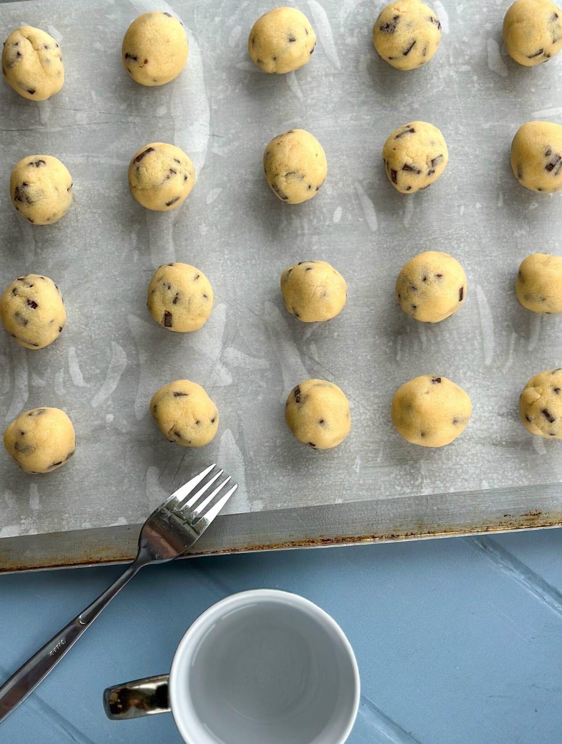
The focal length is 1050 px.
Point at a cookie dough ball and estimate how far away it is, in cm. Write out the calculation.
Pixel: (430, 410)
Edges: (391, 410), (471, 410)
Apparent size = 471 − 391 = 80 px
Real size ≈ 3.6 cm
Distance from the camera = focal length × real size / apparent size = 1050 × 3.6 / 80 = 47.2 cm
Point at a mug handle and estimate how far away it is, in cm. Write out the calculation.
Pixel: (136, 698)
Edges: (103, 707), (167, 690)
Apparent size = √((167 − 103)² + (707 − 690)²) = 66 px
Real size ≈ 2.8 cm
Distance from the camera = focal length × real size / apparent size = 1050 × 2.8 / 66 = 44.5 cm
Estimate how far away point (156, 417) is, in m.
0.477
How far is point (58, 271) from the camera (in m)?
0.497
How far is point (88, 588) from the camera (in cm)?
49.1
